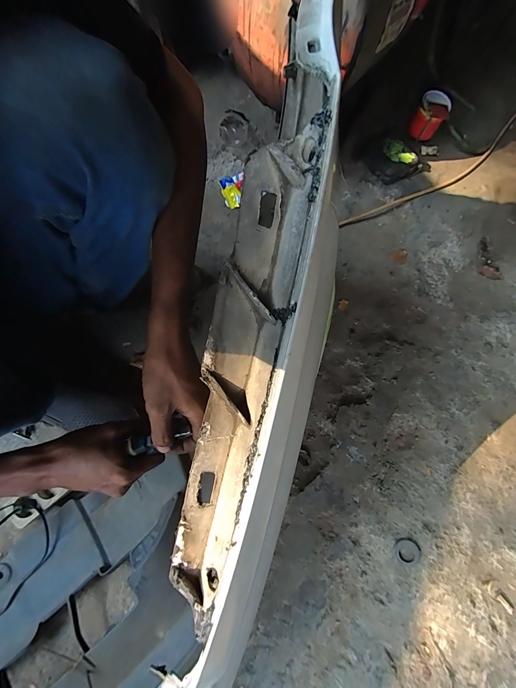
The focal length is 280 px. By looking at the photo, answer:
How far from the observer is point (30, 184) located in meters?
0.196

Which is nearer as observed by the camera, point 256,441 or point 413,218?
point 256,441

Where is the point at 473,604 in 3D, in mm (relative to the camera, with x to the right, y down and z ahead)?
(375, 456, 479)

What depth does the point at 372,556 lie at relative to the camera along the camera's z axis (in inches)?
19.62

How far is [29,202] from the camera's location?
206 mm

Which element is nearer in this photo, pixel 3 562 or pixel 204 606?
pixel 204 606

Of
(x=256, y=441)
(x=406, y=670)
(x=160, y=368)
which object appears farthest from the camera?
(x=406, y=670)

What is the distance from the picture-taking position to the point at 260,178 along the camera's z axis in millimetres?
137

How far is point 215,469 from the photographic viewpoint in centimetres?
13.9

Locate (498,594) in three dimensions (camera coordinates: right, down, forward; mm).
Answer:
(430, 450, 493)

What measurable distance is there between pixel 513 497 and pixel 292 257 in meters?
0.711

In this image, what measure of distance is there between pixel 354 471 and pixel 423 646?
29.8cm

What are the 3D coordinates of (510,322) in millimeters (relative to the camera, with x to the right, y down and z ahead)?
(570, -46, 649)

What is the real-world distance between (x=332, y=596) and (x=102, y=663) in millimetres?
375

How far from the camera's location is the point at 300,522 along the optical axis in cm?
50.3

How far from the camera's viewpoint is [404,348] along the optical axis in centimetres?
60.7

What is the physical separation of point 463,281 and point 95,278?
30.21 inches

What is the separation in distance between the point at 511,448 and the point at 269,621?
56.5cm

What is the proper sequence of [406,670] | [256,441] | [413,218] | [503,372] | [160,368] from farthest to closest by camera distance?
[413,218] → [503,372] → [406,670] → [160,368] → [256,441]

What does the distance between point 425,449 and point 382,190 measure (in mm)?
624

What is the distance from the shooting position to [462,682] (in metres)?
0.450

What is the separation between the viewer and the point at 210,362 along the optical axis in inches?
5.40

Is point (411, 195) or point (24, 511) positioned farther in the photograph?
point (411, 195)
